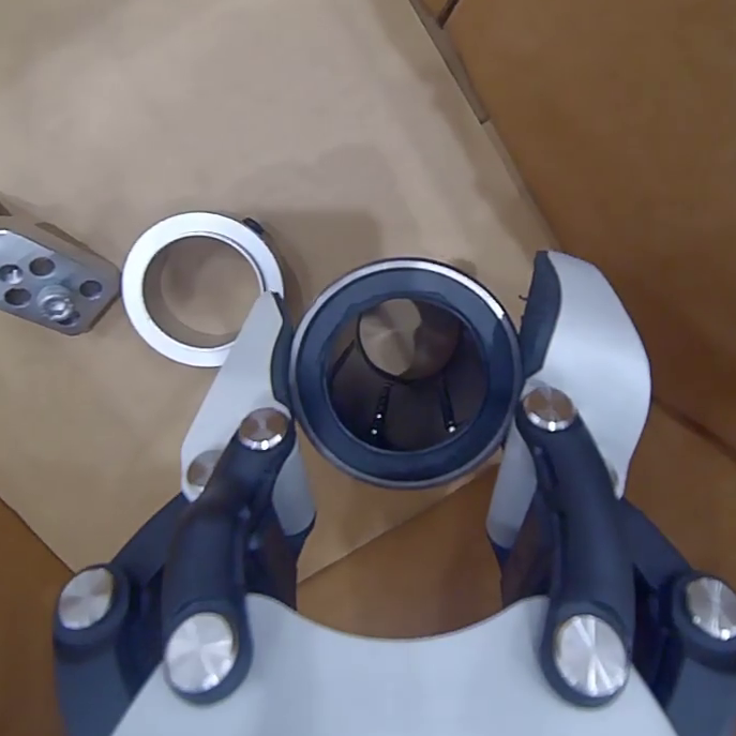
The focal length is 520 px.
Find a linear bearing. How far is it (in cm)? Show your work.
Position in the image: (405, 400)
Edge pixels: (369, 482), (438, 262)
Size in the image = √((438 - 369)² + (482 - 262)²) = 231 px
True size ≈ 4.9 cm
Depth = focal length × true size / size in the image = 520 × 4.9 / 231 = 11.0 cm
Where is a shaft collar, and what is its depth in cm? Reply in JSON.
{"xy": [143, 293], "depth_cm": 15.9}
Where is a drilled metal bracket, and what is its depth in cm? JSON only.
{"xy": [23, 263], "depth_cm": 14.2}
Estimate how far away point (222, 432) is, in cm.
8.6
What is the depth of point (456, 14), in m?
0.145
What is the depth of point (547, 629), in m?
0.059
